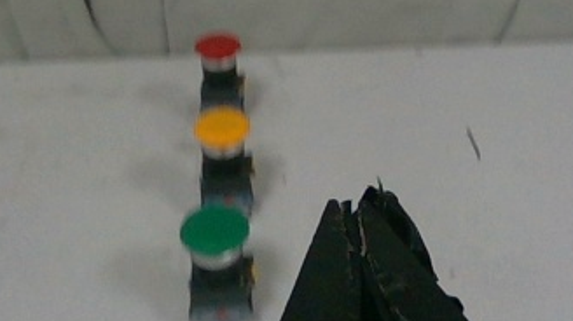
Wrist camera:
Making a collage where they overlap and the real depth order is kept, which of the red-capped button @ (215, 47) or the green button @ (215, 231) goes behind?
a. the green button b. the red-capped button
b.
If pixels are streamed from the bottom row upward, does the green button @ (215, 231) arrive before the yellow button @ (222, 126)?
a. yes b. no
a.
